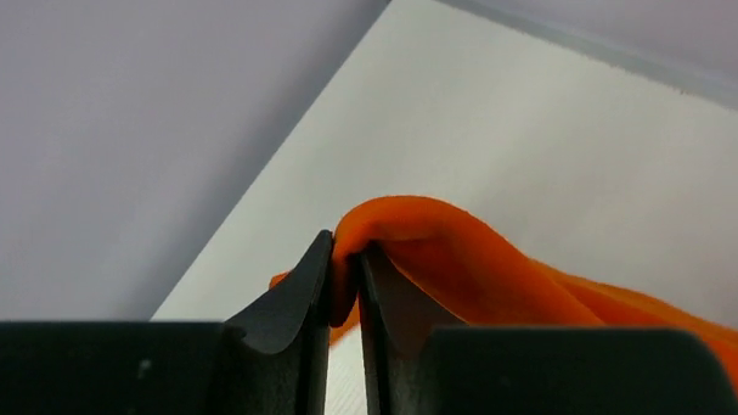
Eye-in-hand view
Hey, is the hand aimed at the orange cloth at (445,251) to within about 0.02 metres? No
